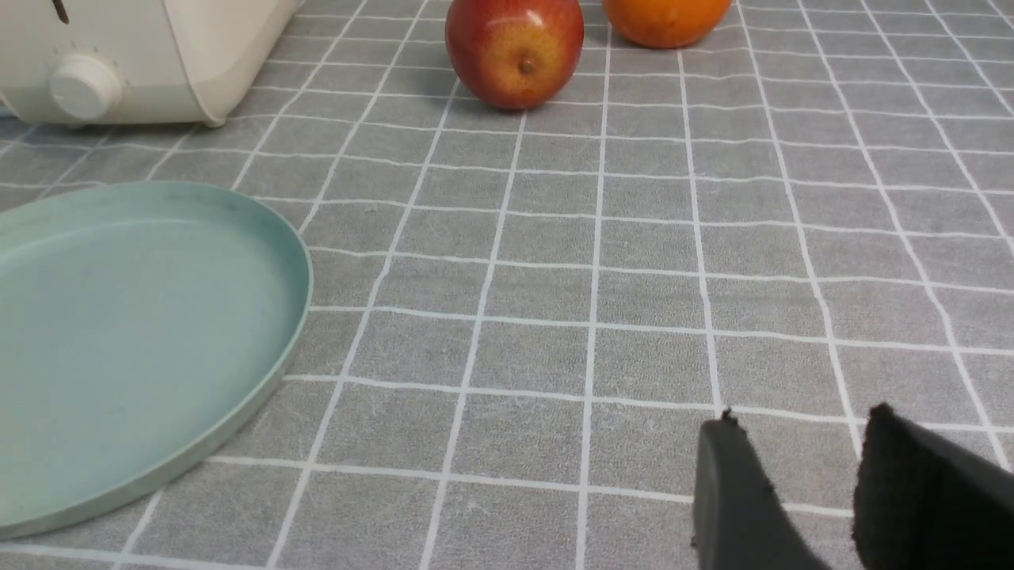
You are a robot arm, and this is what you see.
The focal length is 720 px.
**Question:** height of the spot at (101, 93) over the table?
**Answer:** It's 1.7 in up.

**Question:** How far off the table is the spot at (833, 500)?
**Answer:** It's 0.0 in up.

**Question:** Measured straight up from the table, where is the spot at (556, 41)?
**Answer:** Its height is 1.9 in.

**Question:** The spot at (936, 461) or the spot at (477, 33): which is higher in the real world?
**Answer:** It's the spot at (936, 461).

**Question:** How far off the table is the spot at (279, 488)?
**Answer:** Its height is 0.0 in.

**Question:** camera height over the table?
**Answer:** The camera is at 8.4 in.

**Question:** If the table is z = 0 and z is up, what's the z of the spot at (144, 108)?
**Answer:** It's 1.1 in up.

